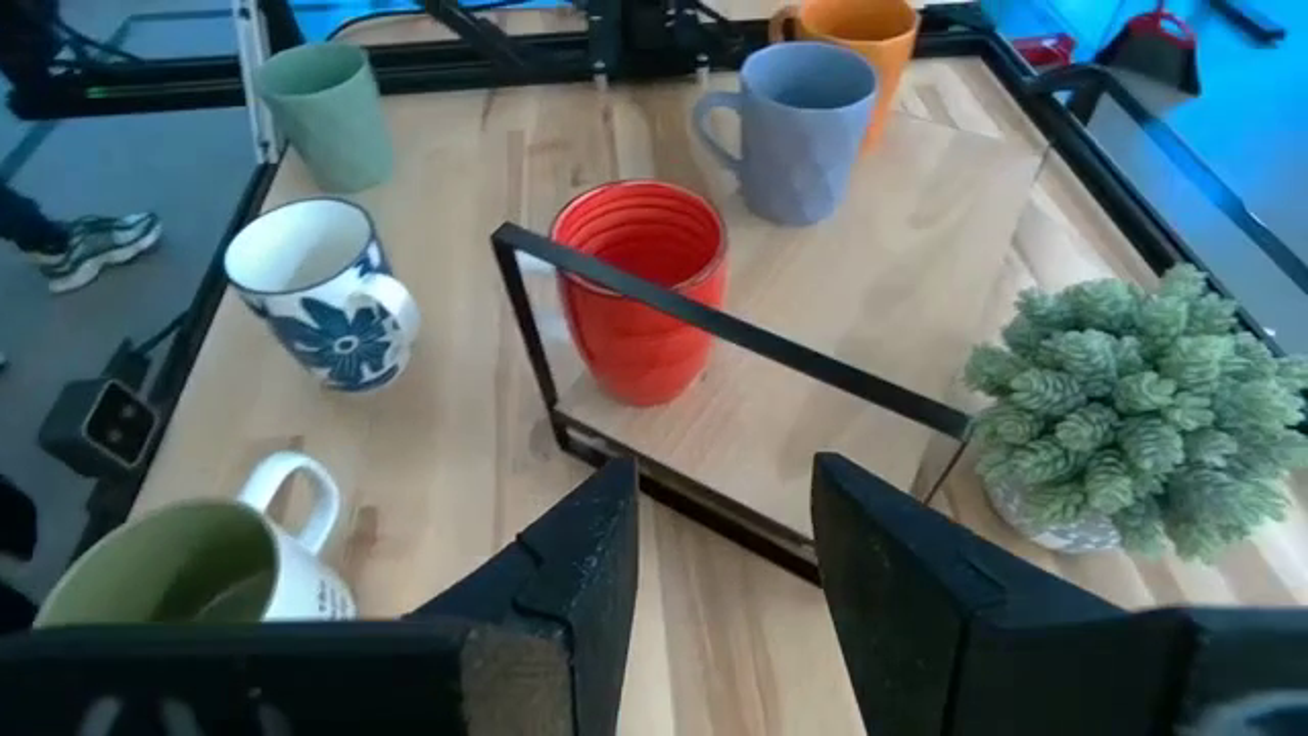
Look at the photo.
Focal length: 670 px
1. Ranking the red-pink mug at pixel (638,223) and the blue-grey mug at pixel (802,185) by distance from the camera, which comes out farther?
My answer is the blue-grey mug.
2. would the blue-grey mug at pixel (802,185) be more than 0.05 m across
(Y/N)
Y
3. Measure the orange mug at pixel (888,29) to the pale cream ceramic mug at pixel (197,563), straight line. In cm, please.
Approximately 56.1 cm.
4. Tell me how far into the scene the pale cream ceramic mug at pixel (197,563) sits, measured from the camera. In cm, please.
The pale cream ceramic mug at pixel (197,563) sits about 32.7 cm away.
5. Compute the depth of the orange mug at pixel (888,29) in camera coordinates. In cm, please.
Around 49.8 cm.
